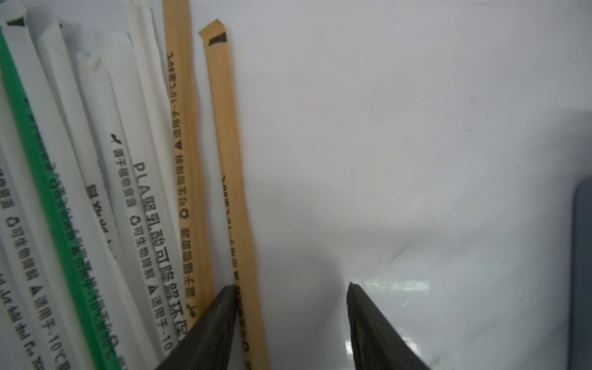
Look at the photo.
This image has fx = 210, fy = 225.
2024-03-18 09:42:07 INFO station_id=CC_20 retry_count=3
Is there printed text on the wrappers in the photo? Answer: Yes, there is.
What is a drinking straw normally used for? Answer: It is used to sip a beverage from a cup or other container.
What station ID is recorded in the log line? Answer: CC_20
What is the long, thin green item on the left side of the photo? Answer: A wrapped drinking straw
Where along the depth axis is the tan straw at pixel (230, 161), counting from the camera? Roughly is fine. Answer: The camera is 10 cm from the tan straw at pixel (230, 161).
